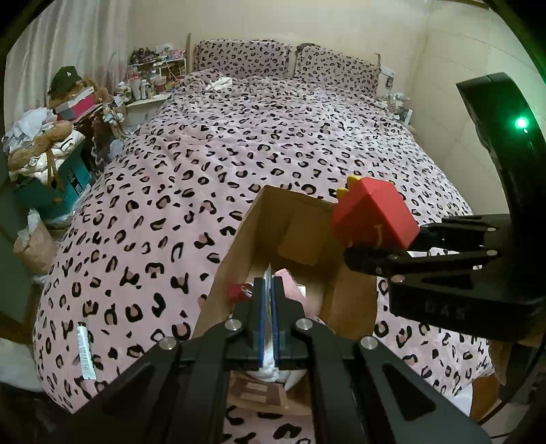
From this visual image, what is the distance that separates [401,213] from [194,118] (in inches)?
33.41

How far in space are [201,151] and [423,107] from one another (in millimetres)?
1962

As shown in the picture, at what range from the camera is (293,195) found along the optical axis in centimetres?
26.5

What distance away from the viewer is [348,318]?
0.23 metres

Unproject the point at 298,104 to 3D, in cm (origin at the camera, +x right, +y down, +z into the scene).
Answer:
(14.5, -62.1, 91.8)

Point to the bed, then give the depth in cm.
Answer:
(273, 136), 66.2 cm

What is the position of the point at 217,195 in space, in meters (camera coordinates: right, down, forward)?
(-0.115, -0.074, 0.463)

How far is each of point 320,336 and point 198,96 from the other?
121.8 centimetres

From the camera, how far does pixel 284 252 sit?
0.34m

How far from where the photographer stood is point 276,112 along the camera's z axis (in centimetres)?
81.9

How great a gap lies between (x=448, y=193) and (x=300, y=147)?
2.100ft

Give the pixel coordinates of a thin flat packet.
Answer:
[267, 283]

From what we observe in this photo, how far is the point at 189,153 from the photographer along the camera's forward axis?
55.7 centimetres

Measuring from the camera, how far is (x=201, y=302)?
32.4cm

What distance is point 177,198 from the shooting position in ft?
1.46

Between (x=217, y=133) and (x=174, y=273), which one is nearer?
(x=174, y=273)

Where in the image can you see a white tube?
(84, 351)

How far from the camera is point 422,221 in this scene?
18.91 inches

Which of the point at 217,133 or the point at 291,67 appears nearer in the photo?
the point at 217,133

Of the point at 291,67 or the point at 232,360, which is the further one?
the point at 291,67
